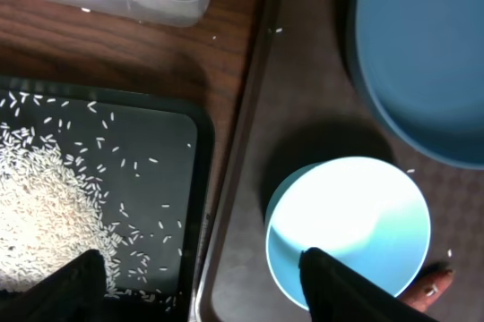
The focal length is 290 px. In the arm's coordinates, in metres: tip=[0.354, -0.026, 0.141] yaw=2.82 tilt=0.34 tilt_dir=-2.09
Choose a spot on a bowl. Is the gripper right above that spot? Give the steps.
Bowl: pixel (348, 206)
Where the gripper would land: (187, 180)
Offset right in the image ≈ 0.138 m
Offset up in the image ≈ -0.022 m
Image right, in the arm's axes = (cos(yaw), sin(yaw)) = (cos(2.82), sin(2.82)) = (-0.949, 0.316)
Image up, in the arm's axes = (-sin(yaw), cos(yaw)) = (-0.316, -0.949)
Move = offset right * image right + offset up * image up = 0.138 * (-0.949, 0.316) + (-0.022) * (-0.316, -0.949) = (-0.124, 0.064) m
New position = tip + move = (0.354, -0.026) + (-0.124, 0.064) = (0.230, 0.038) m
Length of the move = sqrt((-0.124)^2 + 0.064^2) = 0.140 m
Lined up (within 0.02 m)? 0.140 >= 0.02, so no
